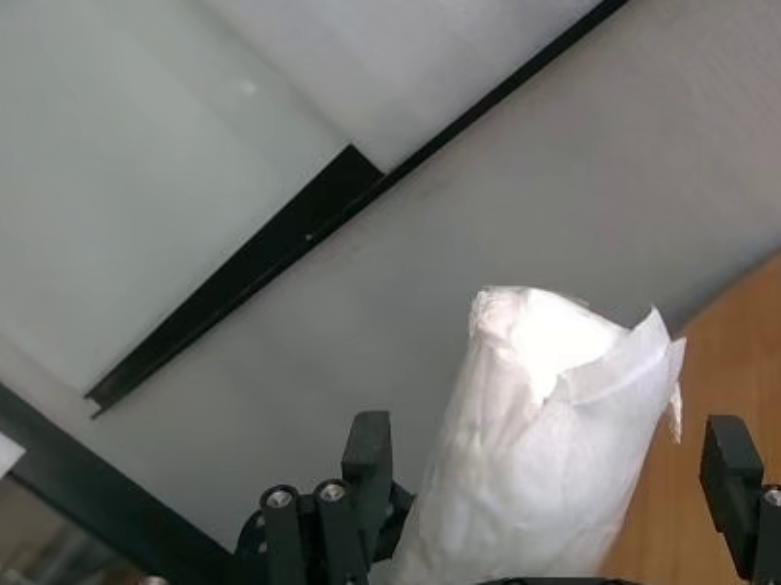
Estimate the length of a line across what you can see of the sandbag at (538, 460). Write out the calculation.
True size ≈ 4.2 cm
Edge pixels: (440, 426), (632, 494)
Size in the image = √((632 - 440)² + (494 - 426)²) = 204 px
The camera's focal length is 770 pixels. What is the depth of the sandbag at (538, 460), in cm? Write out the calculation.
Depth = focal length · true size / size in the image = 770 · 4.2 / 204 = 15.9 cm
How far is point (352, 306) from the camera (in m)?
0.98
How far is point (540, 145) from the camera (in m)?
0.67
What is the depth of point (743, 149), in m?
0.59
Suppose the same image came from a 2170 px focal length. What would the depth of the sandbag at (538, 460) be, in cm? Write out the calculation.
Depth = focal length · true size / size in the image = 2170 · 4.2 / 204 = 44.7 cm
